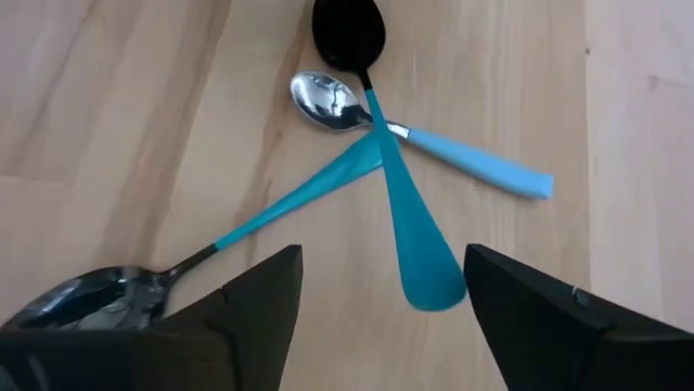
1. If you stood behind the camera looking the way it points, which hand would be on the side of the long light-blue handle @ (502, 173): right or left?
Right
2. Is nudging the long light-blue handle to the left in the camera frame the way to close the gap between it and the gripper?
Yes
